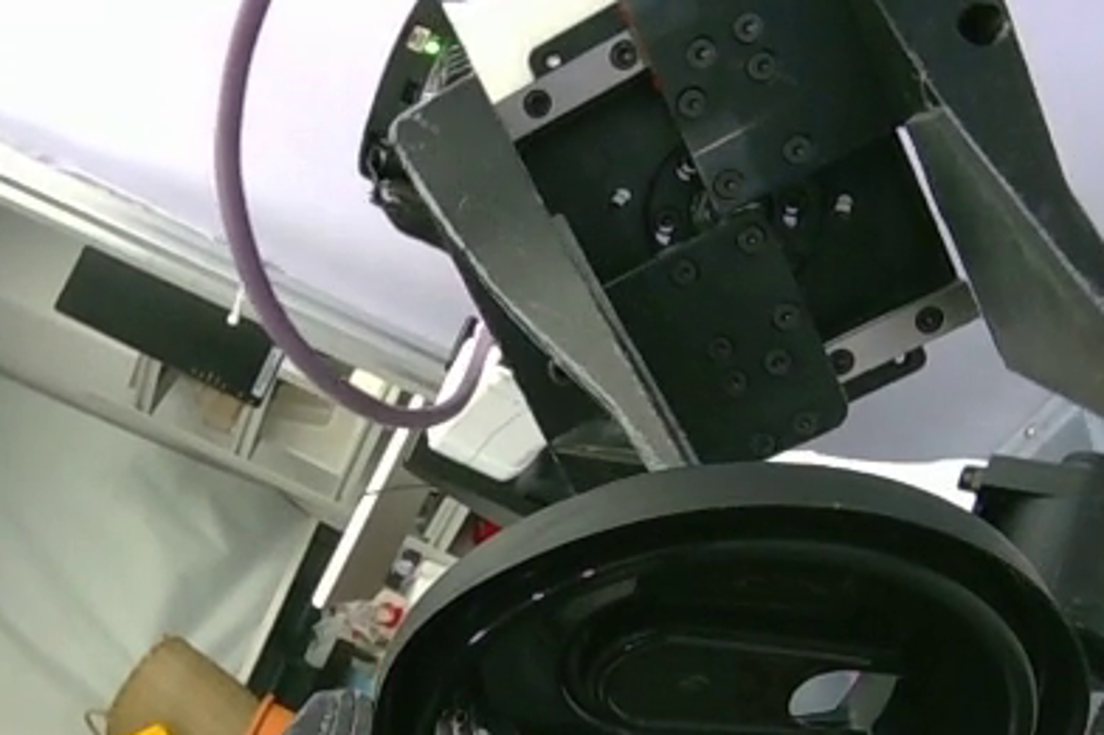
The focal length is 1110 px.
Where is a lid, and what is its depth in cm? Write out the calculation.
Location: (761, 688)
Endpoints: (380, 676), (1081, 664)
Size in pixels = √((1081 - 380)² + (676 - 664)²) = 701 px
Real size ≈ 8.1 cm
Depth = focal length × real size / size in pixels = 1110 × 8.1 / 701 = 12.8 cm
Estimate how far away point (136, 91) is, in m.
0.756
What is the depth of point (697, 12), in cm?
21.6
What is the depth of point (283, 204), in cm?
78.4
